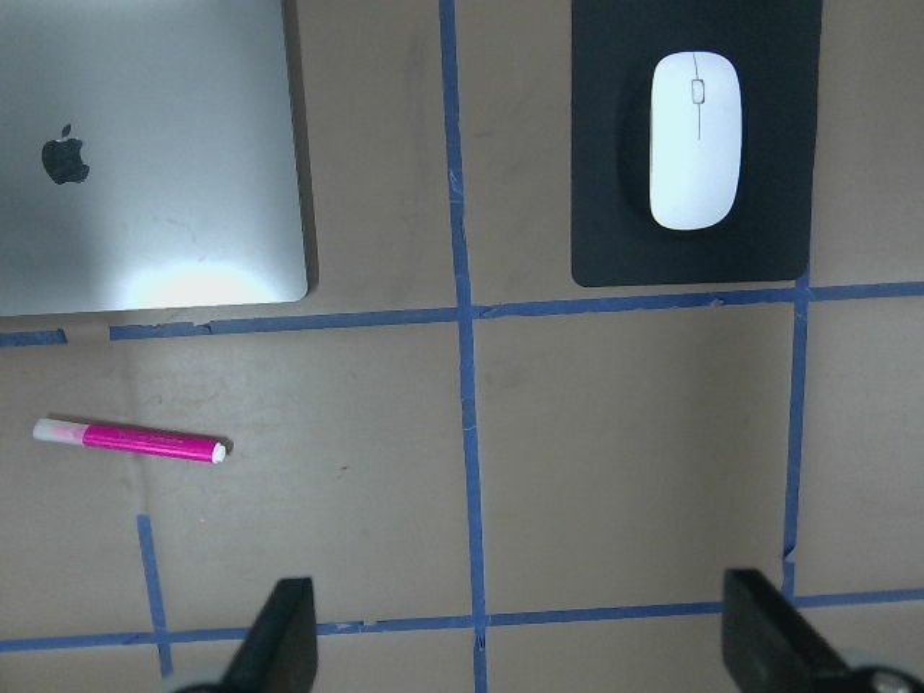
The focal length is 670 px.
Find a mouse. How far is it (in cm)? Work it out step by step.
Position in the image: (693, 140)
Edges: (695, 52), (695, 228)
Size in the image = 228 − 52 = 176 px
True size ≈ 11.0 cm
Depth = focal length × true size ÷ size in the image = 670 × 11.0 ÷ 176 = 41.9 cm
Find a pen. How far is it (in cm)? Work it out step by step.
Position in the image: (132, 441)
Edges: (35, 426), (228, 452)
Size in the image = √((228 − 35)² + (452 − 426)²) = 195 px
True size ≈ 13.6 cm
Depth = focal length × true size ÷ size in the image = 670 × 13.6 ÷ 195 = 46.7 cm
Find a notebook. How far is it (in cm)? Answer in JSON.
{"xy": [146, 160], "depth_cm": 43.6}
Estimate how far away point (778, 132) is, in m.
0.444
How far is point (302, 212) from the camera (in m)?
0.446
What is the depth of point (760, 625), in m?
0.127
